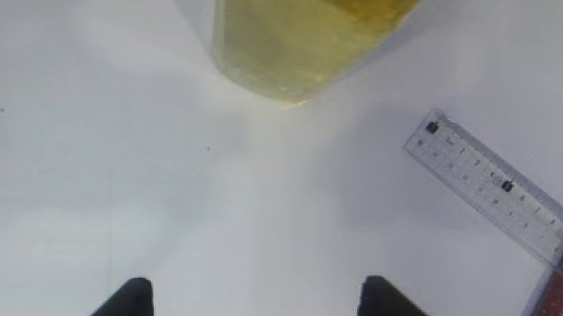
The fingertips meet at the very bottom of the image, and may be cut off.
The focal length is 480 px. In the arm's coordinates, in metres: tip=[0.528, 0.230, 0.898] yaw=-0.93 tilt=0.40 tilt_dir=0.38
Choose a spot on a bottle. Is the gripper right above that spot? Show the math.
Bottle: pixel (316, 22)
Where the gripper would land: (224, 248)
Error right in the image ≈ 0.020 m
Error up in the image ≈ 0.080 m
Image right, in the arm's axes = (cos(yaw), sin(yaw)) = (cos(-0.93), sin(-0.93)) = (0.598, -0.802)
Image up, in the arm's axes = (-sin(yaw), cos(yaw)) = (0.802, 0.598)
Move = error right × image right + error up × image up = 0.020 × (0.598, -0.802) + 0.080 × (0.802, 0.598) = (0.076, 0.032) m
New position = tip + move = (0.528, 0.230) + (0.076, 0.032) = (0.604, 0.262) m
Length of the move = √(0.076² + 0.032²) = 0.082 m
Lined up (within 0.02 m)? 0.082 ≥ 0.02, so no
